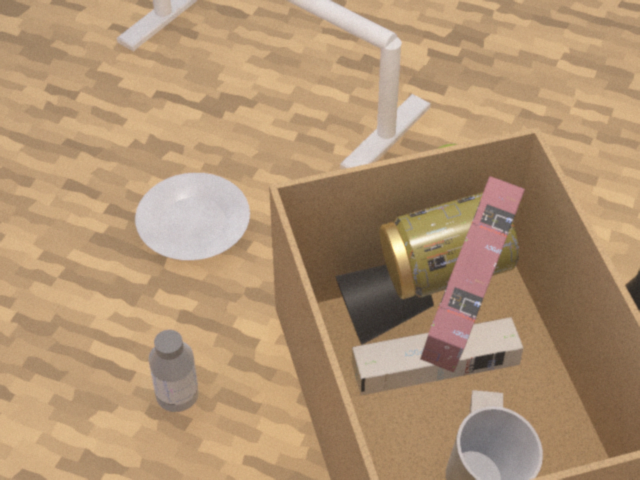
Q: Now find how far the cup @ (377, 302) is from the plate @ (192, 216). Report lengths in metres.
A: 0.31 m
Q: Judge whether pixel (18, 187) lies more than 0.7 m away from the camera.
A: yes
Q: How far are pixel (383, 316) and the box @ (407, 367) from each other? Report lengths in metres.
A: 0.06 m
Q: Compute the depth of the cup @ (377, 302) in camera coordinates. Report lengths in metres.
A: 1.38 m
